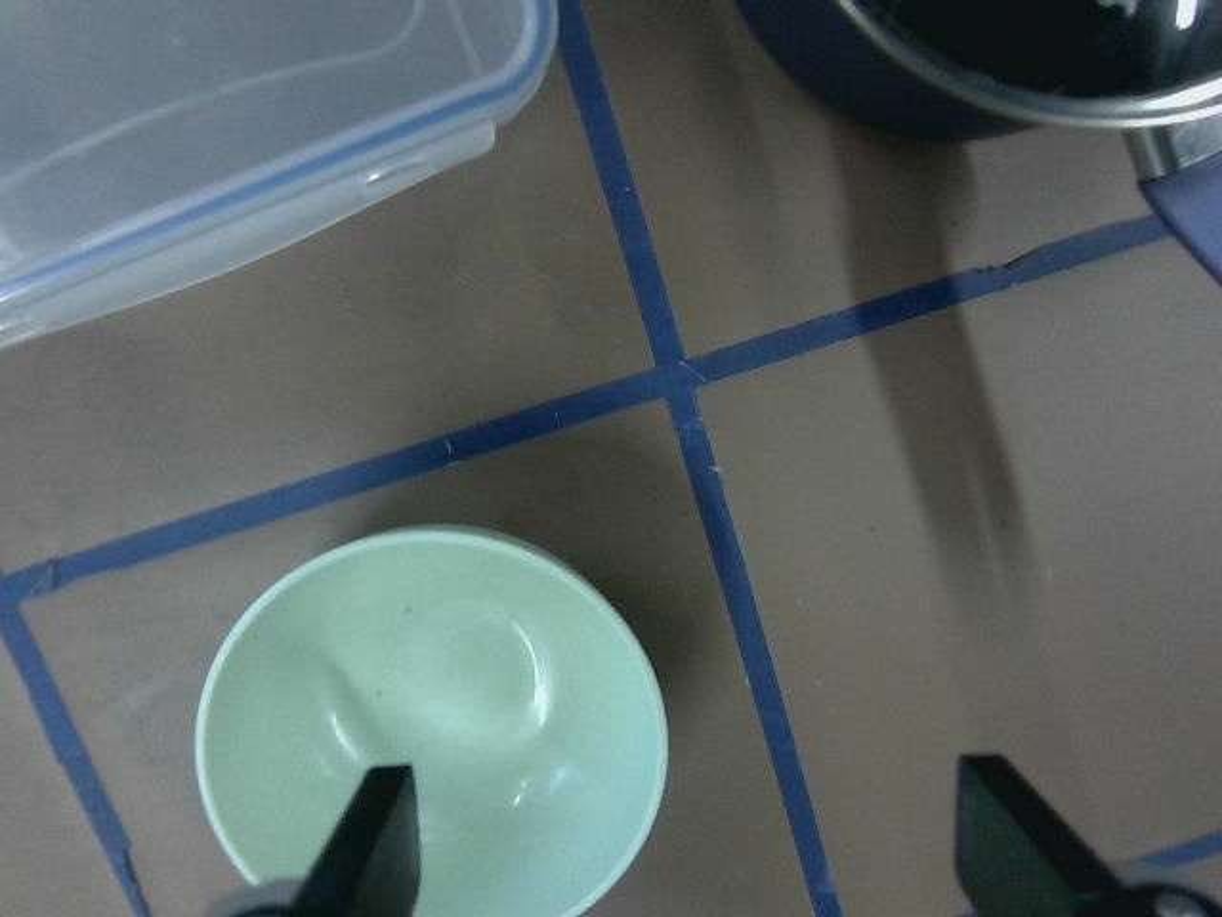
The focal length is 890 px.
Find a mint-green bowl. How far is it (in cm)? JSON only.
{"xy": [447, 650], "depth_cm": 30.2}
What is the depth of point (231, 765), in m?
0.264
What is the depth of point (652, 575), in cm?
30.8
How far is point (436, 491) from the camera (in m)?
0.297
